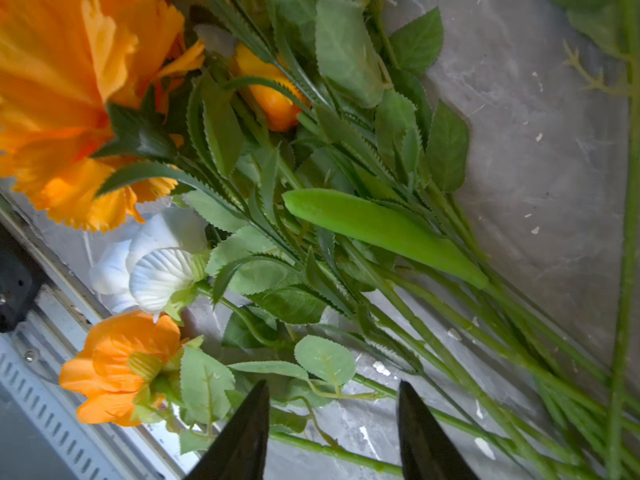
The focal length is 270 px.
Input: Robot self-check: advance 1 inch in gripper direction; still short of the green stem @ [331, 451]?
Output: yes
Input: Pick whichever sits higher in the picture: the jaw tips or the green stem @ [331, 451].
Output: the jaw tips
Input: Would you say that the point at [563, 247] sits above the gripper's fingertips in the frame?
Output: yes
